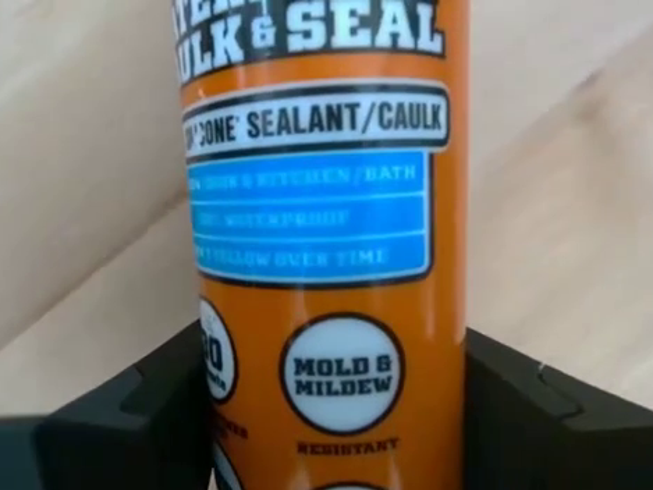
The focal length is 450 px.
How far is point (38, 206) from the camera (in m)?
0.117
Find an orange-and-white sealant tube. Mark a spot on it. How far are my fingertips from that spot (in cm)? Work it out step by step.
Where the fingertips would meet: at (326, 333), depth ≈ 11.0 cm
Orange-and-white sealant tube: at (323, 78), depth ≈ 6.0 cm
Ahead = object depth − fingertip depth = 6.0 − 11.0 = -5.0 cm
Right of the fingertips ≈ -0.5 cm
Down from the fingertips ≈ -4.3 cm
Distance = √(ahead² + right² + down²) = √((-5.0)² + (-0.5)² + (-4.3)²) = 6.6 cm
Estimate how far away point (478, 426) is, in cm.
7.8
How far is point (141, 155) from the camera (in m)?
0.120
